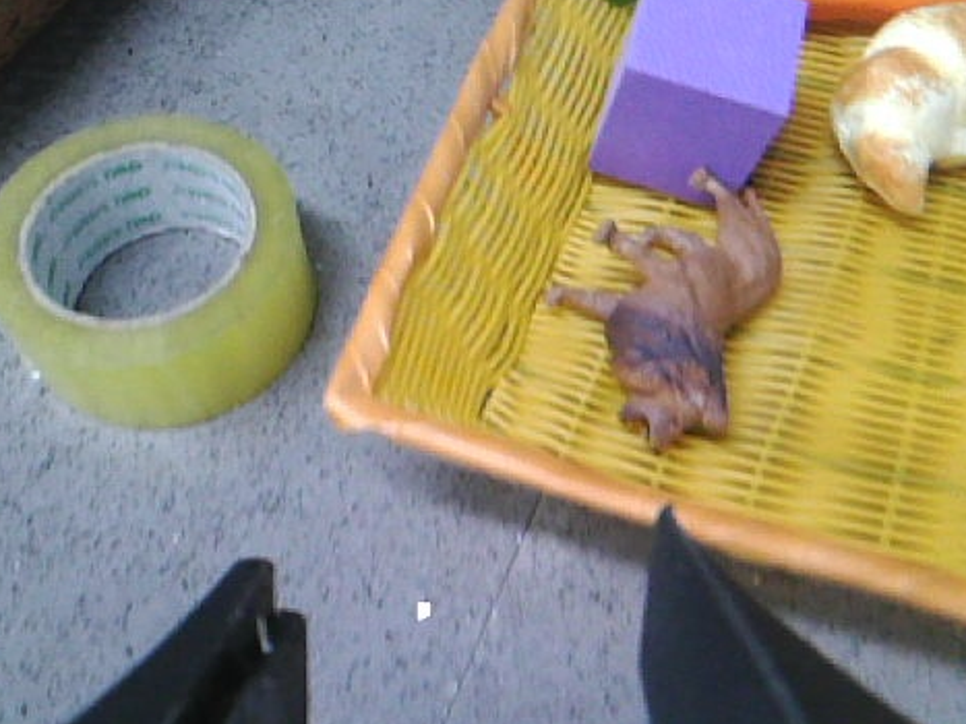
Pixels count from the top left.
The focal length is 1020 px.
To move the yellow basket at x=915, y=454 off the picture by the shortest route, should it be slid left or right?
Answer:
Right.
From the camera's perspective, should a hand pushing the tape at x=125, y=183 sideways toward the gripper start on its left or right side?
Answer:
Left.
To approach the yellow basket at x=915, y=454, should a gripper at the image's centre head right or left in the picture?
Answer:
Right.
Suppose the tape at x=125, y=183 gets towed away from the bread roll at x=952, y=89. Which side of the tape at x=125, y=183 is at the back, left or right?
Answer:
Right.
